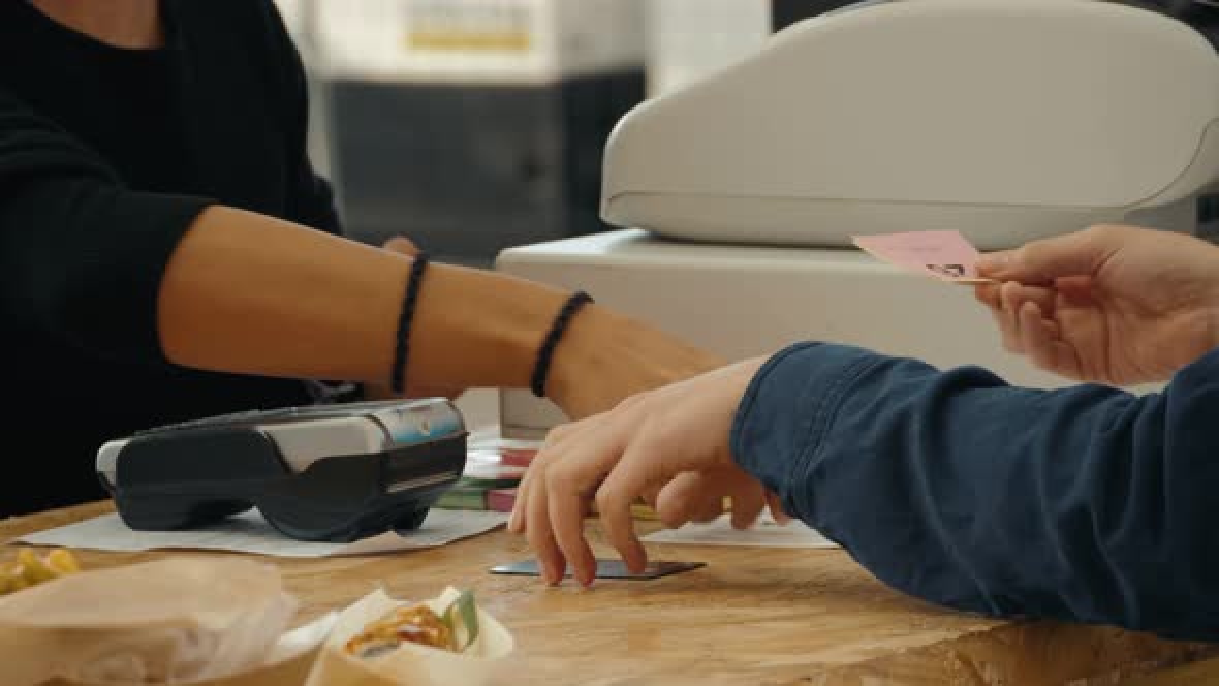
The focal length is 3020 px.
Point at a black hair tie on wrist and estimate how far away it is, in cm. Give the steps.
Location: (408, 325)
Edges: (395, 391), (420, 253)
Size in pixels = sqrt((420 - 395)^2 + (391 - 253)^2) = 140 px
True size: about 6.8 cm
Distance from the camera = focal length * true size / size in pixels = 3020 * 6.8 / 140 = 146.7 cm
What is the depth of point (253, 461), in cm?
134.0
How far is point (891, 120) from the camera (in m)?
1.598
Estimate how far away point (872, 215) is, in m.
1.604
